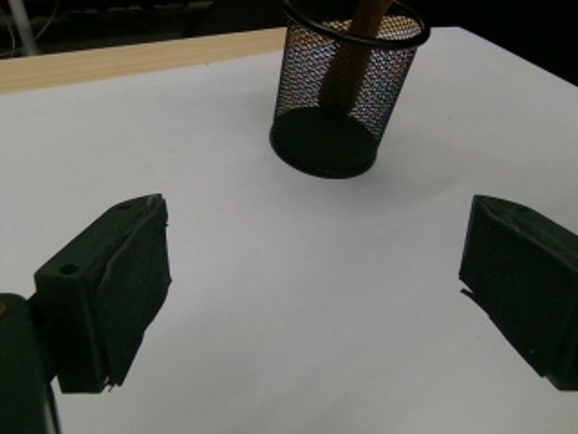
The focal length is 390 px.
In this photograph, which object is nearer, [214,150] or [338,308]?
[338,308]

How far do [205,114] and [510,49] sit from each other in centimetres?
57.2

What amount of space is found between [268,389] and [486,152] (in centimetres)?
27.3

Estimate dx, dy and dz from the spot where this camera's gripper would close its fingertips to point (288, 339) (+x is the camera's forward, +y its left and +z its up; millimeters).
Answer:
(78, 11, -57)

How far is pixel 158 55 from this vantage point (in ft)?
1.304

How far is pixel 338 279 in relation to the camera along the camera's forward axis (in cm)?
21.9

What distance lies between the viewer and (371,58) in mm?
215

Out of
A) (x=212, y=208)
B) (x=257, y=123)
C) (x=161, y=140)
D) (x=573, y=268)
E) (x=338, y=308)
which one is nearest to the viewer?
(x=573, y=268)

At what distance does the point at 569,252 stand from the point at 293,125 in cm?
21.0

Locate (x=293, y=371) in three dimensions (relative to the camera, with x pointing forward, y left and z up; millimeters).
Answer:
(179, -2, -71)

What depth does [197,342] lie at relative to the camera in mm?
182

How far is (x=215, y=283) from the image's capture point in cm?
20.5

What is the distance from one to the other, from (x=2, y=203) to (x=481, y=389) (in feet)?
0.891

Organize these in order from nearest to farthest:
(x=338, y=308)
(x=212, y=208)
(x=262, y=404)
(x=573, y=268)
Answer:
(x=573, y=268)
(x=262, y=404)
(x=338, y=308)
(x=212, y=208)

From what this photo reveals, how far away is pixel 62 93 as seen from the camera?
0.302 meters

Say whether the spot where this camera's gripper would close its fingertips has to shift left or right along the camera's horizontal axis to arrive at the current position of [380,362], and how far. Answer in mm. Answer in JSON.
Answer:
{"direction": "right", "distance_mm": 34}

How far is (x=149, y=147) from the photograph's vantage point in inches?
10.72

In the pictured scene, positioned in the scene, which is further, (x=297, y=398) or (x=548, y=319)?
(x=297, y=398)

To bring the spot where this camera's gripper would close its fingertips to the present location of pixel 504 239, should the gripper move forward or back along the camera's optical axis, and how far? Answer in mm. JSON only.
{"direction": "back", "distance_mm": 28}

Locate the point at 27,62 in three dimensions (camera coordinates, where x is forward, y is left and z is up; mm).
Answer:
(357, 239, 141)

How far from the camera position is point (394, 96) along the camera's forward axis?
0.816ft

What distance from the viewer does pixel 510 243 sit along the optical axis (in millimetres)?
82

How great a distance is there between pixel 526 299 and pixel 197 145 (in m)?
0.243

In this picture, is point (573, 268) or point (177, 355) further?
point (177, 355)

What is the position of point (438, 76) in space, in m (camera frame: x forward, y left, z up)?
(0.421, -0.161, 0.151)

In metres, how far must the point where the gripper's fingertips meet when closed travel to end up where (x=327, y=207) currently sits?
0.147

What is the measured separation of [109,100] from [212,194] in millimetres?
130
